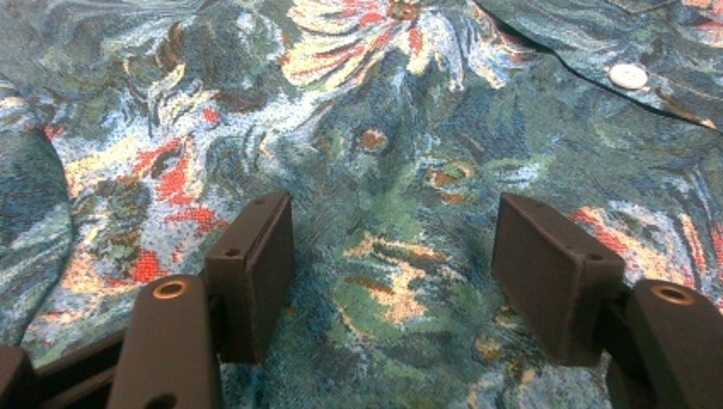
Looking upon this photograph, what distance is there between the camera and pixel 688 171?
0.126m

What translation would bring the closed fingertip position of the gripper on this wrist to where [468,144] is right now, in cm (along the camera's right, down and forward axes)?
(2.8, -2.9, 1.7)

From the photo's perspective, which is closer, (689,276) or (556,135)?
(689,276)

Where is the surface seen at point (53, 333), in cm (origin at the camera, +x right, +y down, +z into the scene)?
(-4.6, 1.9, 5.5)

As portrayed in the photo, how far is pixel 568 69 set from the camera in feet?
0.496

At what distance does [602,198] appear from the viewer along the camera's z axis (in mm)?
120

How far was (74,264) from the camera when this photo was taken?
0.068 m

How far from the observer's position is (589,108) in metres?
0.140

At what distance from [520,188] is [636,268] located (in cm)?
4.0

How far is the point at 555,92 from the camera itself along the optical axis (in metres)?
0.144

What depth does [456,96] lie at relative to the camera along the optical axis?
142 millimetres

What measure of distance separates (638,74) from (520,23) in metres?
0.053

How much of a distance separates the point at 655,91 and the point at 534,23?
0.058 metres

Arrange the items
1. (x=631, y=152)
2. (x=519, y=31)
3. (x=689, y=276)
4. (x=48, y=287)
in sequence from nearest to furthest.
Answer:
(x=48, y=287) → (x=689, y=276) → (x=631, y=152) → (x=519, y=31)

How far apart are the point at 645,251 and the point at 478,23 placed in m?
0.109

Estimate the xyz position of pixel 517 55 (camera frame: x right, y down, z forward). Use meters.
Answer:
(0.066, -0.063, 0.154)

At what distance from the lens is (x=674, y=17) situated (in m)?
0.168

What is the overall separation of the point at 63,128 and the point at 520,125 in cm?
13.9

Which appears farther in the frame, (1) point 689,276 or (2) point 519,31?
(2) point 519,31

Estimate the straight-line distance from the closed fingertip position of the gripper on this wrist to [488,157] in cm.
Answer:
4.4

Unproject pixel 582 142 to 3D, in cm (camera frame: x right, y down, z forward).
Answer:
(8.0, -2.2, 13.2)

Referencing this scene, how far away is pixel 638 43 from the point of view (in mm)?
160

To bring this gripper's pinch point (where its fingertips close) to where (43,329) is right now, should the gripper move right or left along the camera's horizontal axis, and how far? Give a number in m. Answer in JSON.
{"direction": "left", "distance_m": 0.057}

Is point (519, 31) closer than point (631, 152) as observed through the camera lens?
No

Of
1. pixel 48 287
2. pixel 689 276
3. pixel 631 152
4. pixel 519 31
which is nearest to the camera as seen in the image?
pixel 48 287

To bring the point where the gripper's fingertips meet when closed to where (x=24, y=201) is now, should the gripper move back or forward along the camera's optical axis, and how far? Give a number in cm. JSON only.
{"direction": "back", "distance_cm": 4.3}

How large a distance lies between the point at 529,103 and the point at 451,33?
4.2 centimetres
